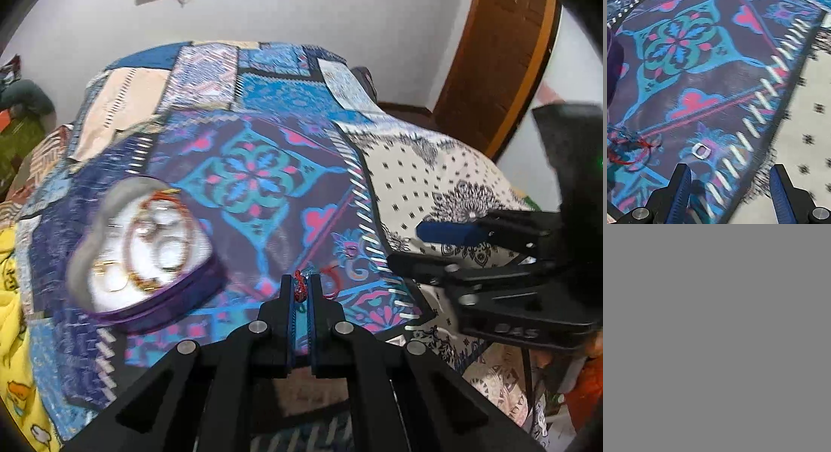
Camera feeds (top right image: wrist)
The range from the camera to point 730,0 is 20.1 centimeters.
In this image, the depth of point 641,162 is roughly 14.6 centimeters.
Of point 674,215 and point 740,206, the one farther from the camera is point 740,206.
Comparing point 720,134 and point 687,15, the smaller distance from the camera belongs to point 720,134.
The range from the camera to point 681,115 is 15.8 centimeters.
